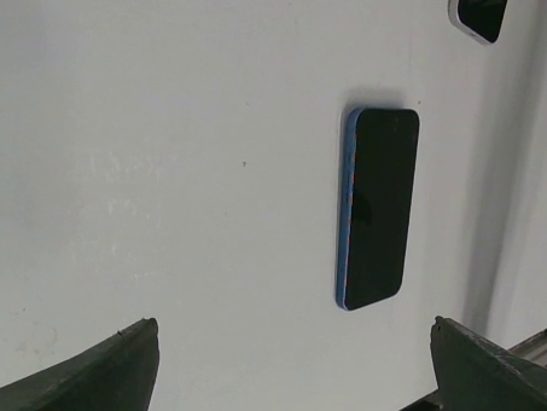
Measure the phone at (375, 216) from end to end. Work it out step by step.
Real span: about 14.4 cm
Edge pixels: (370, 304), (383, 108)
Span in pixels = sqrt((383 - 370)^2 + (304 - 108)^2) = 196 px
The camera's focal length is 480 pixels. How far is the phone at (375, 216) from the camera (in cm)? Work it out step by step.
Depth = focal length * real span / span in pixels = 480 * 14.4 / 196 = 35.3 cm
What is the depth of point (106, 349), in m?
0.112
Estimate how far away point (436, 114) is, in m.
0.377
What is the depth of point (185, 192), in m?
0.249
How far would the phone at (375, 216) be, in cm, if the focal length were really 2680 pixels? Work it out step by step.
Depth = focal length * real span / span in pixels = 2680 * 14.4 / 196 = 196.9 cm
